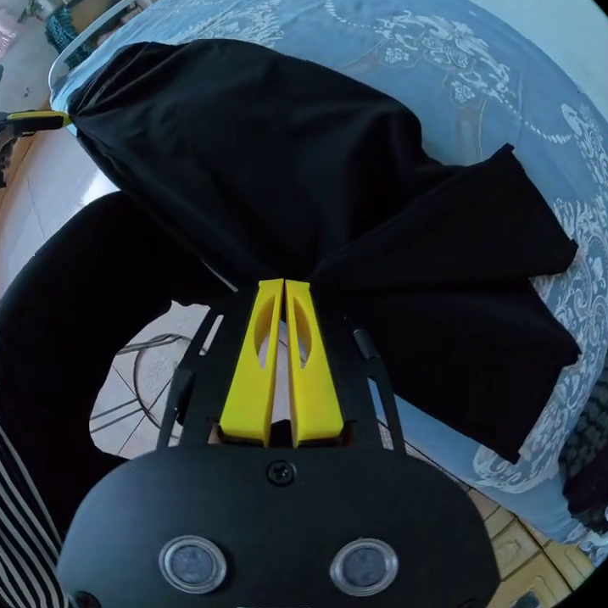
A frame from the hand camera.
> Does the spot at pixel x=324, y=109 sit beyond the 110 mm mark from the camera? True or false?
true
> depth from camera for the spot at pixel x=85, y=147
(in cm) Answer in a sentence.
The spot at pixel x=85, y=147 lies at roughly 23.3 cm from the camera.
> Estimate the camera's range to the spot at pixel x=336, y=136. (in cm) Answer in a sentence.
The spot at pixel x=336, y=136 appears at a camera distance of 19.9 cm.
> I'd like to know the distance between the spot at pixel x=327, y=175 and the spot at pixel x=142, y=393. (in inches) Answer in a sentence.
The 3D distance between the spot at pixel x=327, y=175 and the spot at pixel x=142, y=393 comes to 40.8 in.
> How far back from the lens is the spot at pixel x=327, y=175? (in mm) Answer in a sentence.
The camera sees the spot at pixel x=327, y=175 at a depth of 199 mm.
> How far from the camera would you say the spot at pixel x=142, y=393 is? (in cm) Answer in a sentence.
The spot at pixel x=142, y=393 has a depth from the camera of 79.7 cm.
